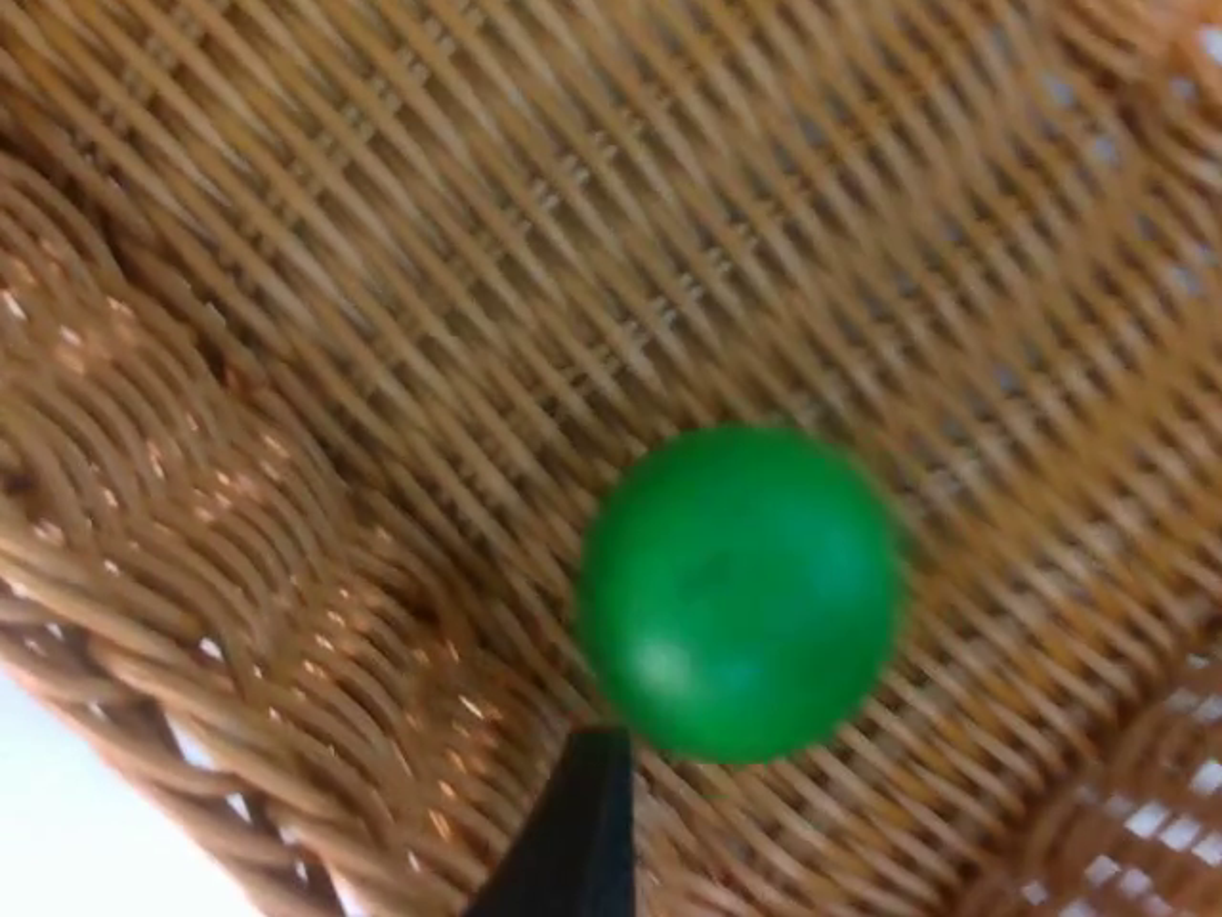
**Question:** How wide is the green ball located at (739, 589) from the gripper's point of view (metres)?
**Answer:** The span of the green ball located at (739, 589) from edge to edge is 0.045 m.

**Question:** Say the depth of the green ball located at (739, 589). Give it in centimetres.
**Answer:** The green ball located at (739, 589) appears at a camera distance of 14.9 cm.

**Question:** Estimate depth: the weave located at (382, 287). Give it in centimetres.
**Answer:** Along the camera's viewing axis, the weave located at (382, 287) is 17.0 cm out.

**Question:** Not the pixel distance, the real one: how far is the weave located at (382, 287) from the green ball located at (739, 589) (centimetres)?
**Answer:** The weave located at (382, 287) and the green ball located at (739, 589) sit about 6.8 cm from each other.

